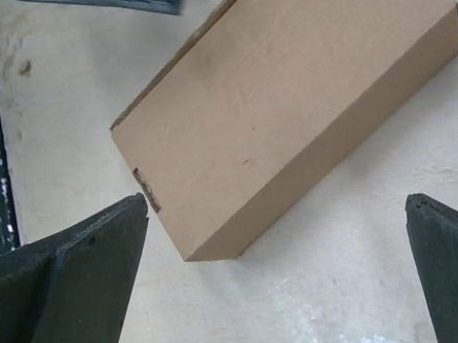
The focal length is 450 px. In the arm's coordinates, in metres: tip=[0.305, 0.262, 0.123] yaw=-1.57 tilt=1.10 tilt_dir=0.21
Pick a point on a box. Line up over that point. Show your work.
Box: pixel (323, 41)
Going straight down, the gripper lands at: (354, 206)
Offset right in the picture ≈ 0.000 m
Offset up in the picture ≈ 0.078 m
Picture right, in the arm's axes = (cos(yaw), sin(yaw)) = (cos(-1.57), sin(-1.57)) = (0.001, -1.000)
Picture up, in the arm's axes = (-sin(yaw), cos(yaw)) = (1.000, 0.001)
Move = offset right · picture right + offset up · picture up = 0.000 · (0.001, -1.000) + 0.078 · (1.000, 0.001) = (0.078, 0.000) m
Target = tip + move = (0.305, 0.262) + (0.078, 0.000) = (0.383, 0.262) m
Length of the move = √(0.078² + 0.000²) = 0.078 m
Lined up to begin with (within 0.02 m)? 0.078 ≥ 0.02, so no
